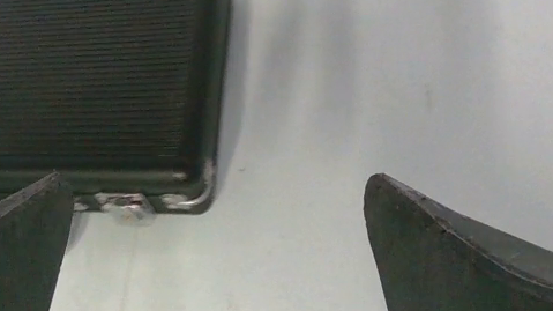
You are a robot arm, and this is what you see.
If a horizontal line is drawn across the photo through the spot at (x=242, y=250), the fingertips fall above it.
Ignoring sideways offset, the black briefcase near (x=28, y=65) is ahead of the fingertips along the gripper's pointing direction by 16 centimeters.
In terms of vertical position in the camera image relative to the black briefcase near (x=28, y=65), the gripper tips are further down.
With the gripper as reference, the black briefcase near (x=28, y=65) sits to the left.
